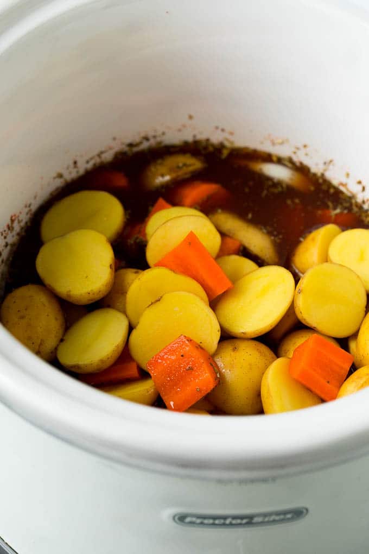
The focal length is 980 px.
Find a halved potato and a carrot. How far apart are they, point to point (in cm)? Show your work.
Halved potato: at (173, 326), depth ≈ 48.6 cm
Carrot: at (183, 373), depth ≈ 46.7 cm
Difference in the image plane ≈ 2.2 cm
Depth difference = 48.6 - 46.7 = 1.9 cm
Distance = sqrt(difference in the image plane^2 + depth difference^2) = sqrt(2.2^2 + 1.9^2) = 2.9 cm
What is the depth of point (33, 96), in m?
0.540
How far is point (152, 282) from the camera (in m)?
0.508
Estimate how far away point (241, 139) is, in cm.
62.3
